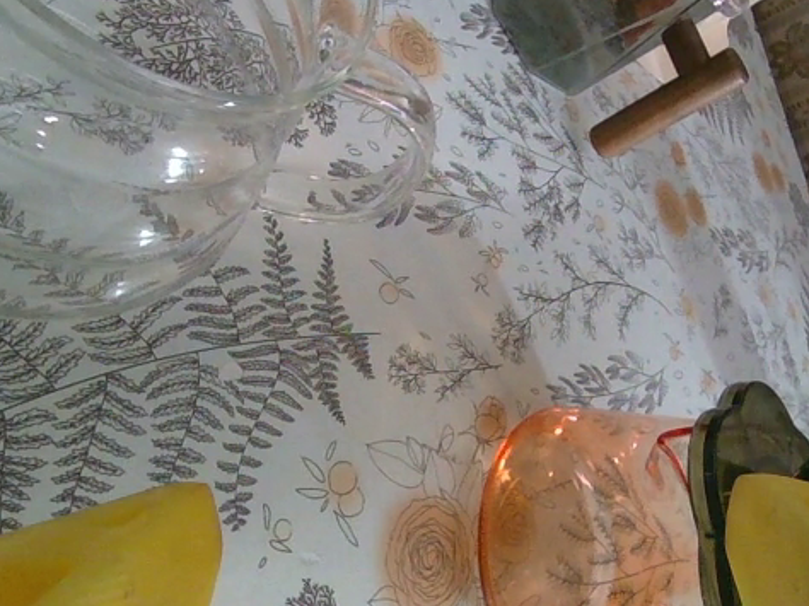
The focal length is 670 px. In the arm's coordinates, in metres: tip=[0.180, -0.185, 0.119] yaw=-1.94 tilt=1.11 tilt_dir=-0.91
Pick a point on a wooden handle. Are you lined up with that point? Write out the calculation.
Wooden handle: at (721, 75)
Spot straight below the gripper: (157, 535)
Gap right in the picture ≈ 0.190 m
Gap up in the picture ≈ 0.199 m
Picture right, in the arm's axes = (cos(yaw), sin(yaw)) = (cos(-1.94), sin(-1.94)) = (-0.361, -0.933)
Picture up, in the arm's axes = (-sin(yaw), cos(yaw)) = (0.933, -0.361)
Move = gap right × picture right + gap up × picture up = 0.190 × (-0.361, -0.933) + 0.199 × (0.933, -0.361) = (0.117, -0.249) m
Target = tip + move = (0.180, -0.185) + (0.117, -0.249) = (0.297, -0.434) m
Distance to move = √(0.117² + (-0.249)²) = 0.275 m
Lined up (within 0.02 m)? 0.275 ≥ 0.02, so no
